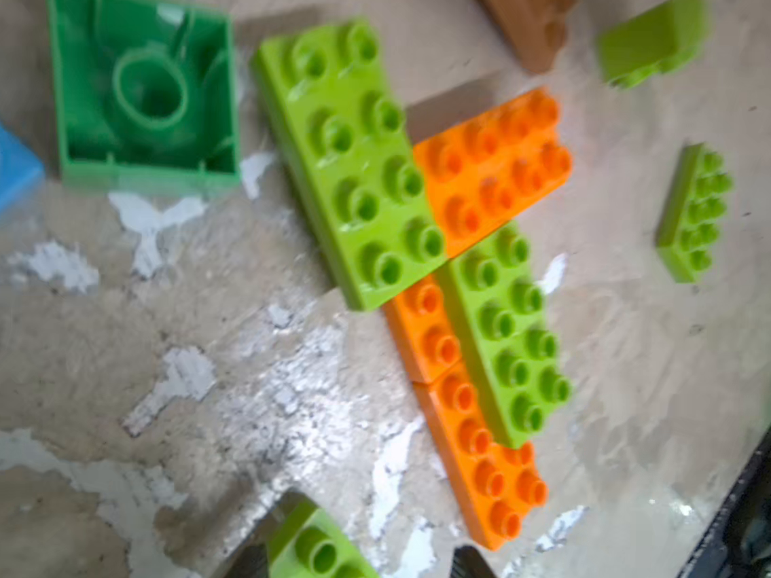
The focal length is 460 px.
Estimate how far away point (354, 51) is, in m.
0.110
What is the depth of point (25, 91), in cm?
9.4
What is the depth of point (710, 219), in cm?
24.3
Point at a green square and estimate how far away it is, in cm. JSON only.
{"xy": [140, 49], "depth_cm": 8.7}
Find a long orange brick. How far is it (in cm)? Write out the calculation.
Position in the image: (494, 163)
Endpoints: (474, 118), (518, 212)
Size in the image = sqrt((518 - 474)^2 + (212 - 118)^2) = 104 px
Real size ≈ 3.0 cm
Distance from the camera = focal length * real size / size in the image = 460 * 3.0 / 104 = 13.3 cm
